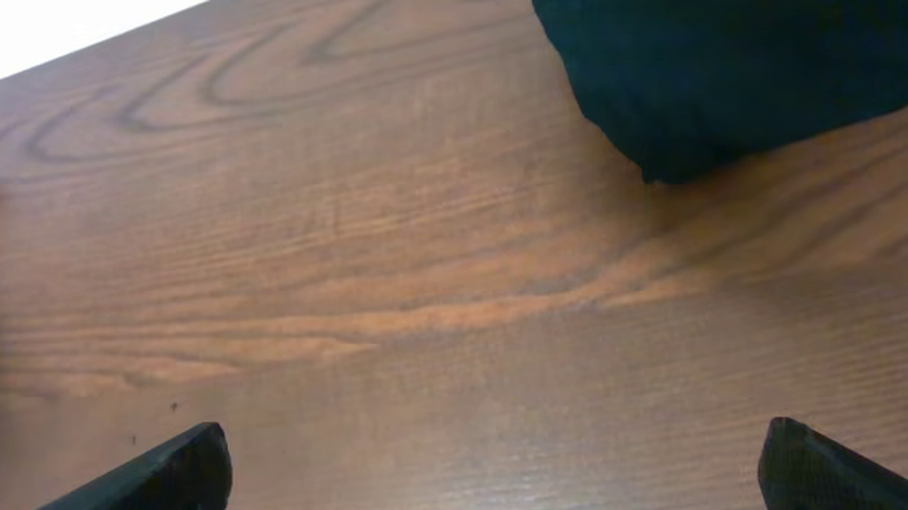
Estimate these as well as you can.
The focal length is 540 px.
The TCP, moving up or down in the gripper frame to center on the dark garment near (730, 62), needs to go 5.2 centimetres up.
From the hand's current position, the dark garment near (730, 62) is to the right.
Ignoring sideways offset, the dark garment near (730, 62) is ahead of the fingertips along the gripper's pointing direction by 24.2 centimetres.
